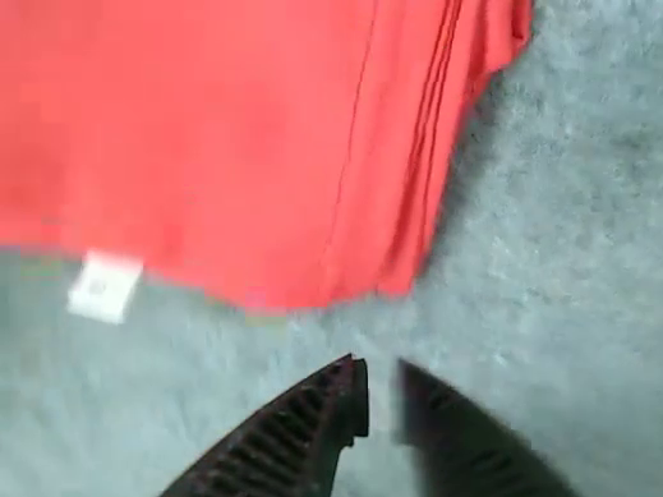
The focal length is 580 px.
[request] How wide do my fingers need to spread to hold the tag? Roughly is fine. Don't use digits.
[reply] two centimetres
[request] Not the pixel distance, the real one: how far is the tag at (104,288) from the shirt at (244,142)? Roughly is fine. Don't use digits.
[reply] seven centimetres
